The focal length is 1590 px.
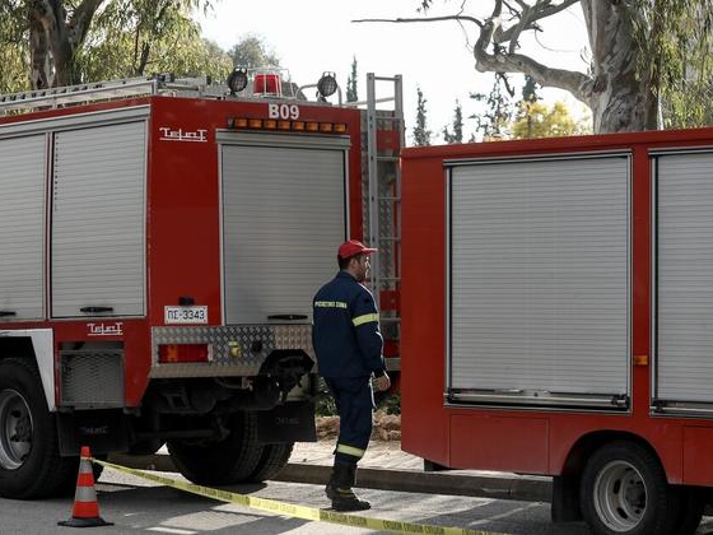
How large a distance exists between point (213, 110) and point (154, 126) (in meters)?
0.51

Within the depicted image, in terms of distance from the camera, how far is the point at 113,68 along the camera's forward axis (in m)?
26.5

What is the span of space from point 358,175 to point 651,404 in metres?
3.95

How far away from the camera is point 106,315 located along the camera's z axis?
11590mm

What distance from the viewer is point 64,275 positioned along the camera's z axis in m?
12.0

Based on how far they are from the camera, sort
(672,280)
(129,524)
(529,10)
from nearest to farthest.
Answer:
(672,280), (129,524), (529,10)

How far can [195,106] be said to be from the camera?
11.6 m

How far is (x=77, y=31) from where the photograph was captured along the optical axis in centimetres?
2540

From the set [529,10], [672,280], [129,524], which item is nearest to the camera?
[672,280]

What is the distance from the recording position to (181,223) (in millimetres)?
11441

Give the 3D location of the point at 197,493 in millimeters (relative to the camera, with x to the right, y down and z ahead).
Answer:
(-1146, 1633, 11479)

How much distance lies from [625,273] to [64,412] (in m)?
4.62

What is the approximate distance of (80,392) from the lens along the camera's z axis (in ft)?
38.4

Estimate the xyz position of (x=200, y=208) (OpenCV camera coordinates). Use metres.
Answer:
(-1.13, -0.43, 11.53)

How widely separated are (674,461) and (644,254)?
3.97 ft

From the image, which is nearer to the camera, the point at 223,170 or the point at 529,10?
the point at 223,170

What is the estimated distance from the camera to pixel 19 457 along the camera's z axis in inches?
486

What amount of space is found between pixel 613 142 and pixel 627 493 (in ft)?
6.86

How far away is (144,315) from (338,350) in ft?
4.75

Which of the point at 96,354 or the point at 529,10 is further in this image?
the point at 529,10

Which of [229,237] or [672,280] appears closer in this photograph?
[672,280]

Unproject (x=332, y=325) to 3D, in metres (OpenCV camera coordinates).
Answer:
(-0.16, 0.40, 10.95)

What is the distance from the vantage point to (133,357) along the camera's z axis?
11.3m
